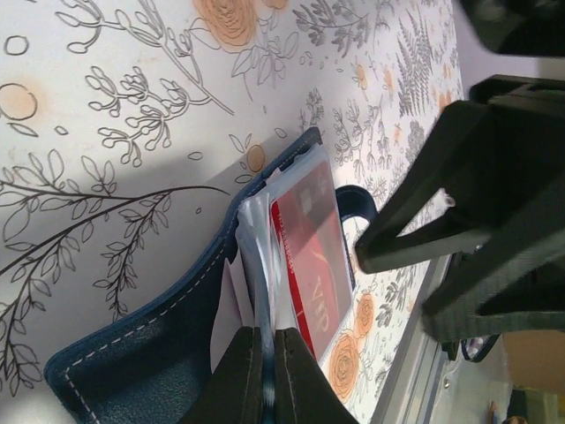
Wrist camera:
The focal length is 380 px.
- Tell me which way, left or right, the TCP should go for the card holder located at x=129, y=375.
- Left
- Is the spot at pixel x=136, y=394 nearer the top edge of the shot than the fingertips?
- No
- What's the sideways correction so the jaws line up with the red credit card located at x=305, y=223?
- Right: 1.6 centimeters
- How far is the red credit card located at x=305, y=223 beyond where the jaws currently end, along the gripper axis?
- ~8.0 centimeters
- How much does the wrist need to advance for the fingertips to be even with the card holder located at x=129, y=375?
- ~0.5 centimeters
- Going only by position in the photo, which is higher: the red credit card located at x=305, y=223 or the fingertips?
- The red credit card located at x=305, y=223
